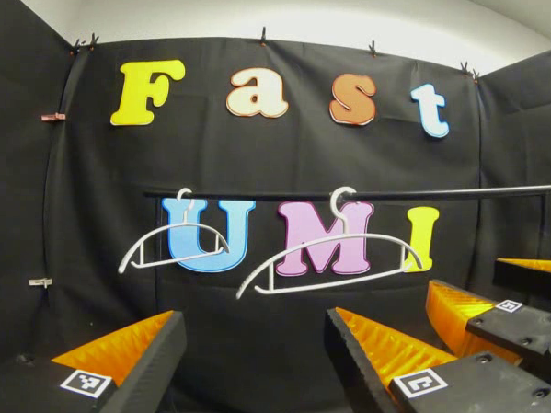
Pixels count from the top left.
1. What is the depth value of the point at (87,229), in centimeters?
Approximately 93.4 cm
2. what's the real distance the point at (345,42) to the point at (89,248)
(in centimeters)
Approximately 149.5 cm
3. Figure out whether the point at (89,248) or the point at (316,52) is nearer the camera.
The point at (89,248)
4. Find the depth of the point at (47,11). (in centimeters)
Approximately 94.6 cm
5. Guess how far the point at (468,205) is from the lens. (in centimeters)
Approximately 114.7 cm
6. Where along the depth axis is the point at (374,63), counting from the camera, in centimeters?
Approximately 112.5 cm
